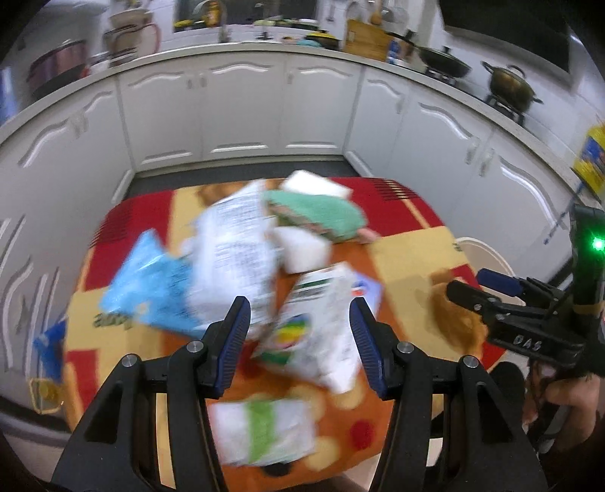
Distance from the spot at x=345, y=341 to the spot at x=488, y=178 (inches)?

~29 inches

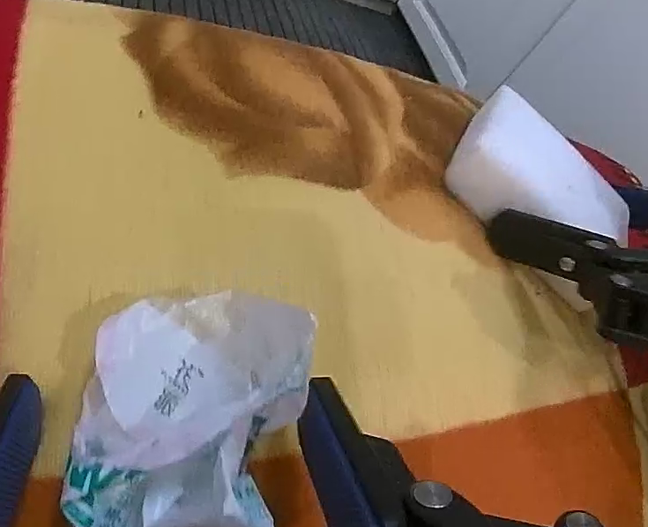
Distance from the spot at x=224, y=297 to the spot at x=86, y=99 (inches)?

~3 inches

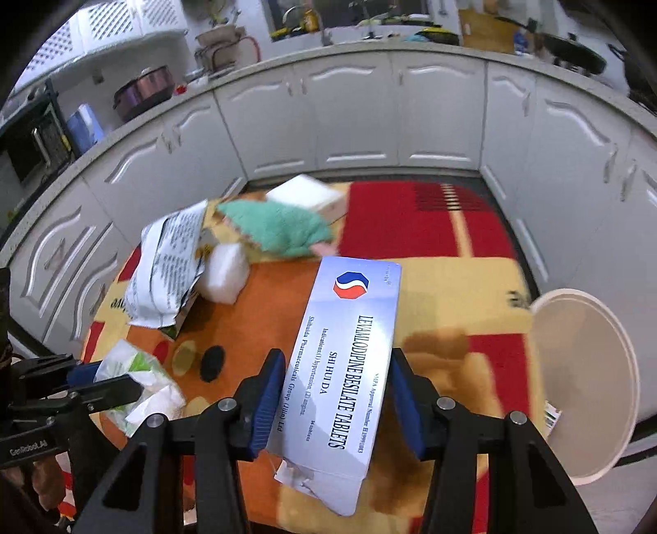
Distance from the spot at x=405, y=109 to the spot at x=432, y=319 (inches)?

~48 inches

